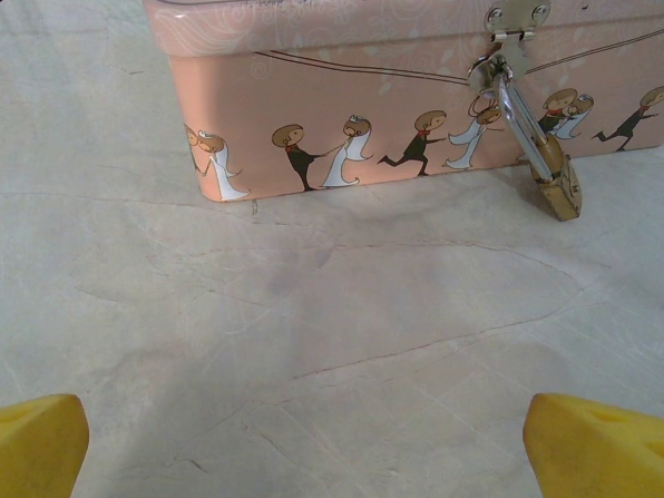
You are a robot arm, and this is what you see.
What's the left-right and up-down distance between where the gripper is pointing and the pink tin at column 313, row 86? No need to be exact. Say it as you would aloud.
right zero centimetres / up six centimetres
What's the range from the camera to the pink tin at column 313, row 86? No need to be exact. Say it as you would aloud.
sixteen centimetres
